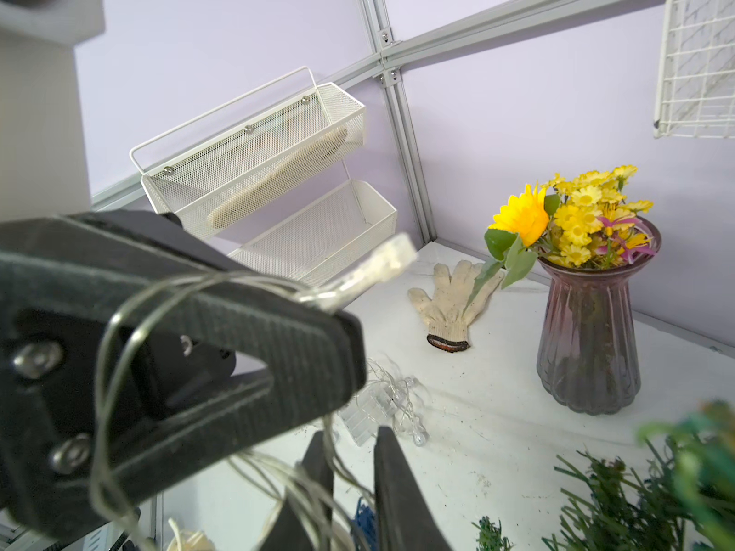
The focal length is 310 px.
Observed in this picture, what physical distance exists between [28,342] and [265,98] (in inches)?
22.23

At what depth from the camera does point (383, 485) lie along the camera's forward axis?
7.4 centimetres

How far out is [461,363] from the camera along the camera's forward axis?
1.649ft

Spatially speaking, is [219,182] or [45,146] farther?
[219,182]

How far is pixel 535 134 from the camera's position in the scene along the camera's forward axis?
0.466 meters

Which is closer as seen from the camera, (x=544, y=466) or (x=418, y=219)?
(x=544, y=466)

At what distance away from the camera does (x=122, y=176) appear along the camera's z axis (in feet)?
1.479

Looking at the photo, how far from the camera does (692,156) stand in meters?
0.352

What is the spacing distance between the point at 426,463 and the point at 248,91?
0.592 metres

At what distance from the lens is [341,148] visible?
1.573 feet

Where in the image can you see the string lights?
(367, 274)

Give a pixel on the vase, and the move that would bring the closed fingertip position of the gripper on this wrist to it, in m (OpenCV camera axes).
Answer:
[589,343], offset (0.240, 0.019, 0.249)

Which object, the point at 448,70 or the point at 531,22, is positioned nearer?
the point at 531,22

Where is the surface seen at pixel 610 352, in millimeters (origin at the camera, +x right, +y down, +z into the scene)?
(255, 76, 343)

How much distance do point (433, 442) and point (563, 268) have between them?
270 mm

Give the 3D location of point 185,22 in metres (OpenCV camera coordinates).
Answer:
(-0.271, -0.351, 0.435)

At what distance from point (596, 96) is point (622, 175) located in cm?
14.5

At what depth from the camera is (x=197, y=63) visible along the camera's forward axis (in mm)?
458

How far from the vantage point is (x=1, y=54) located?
2.48 inches
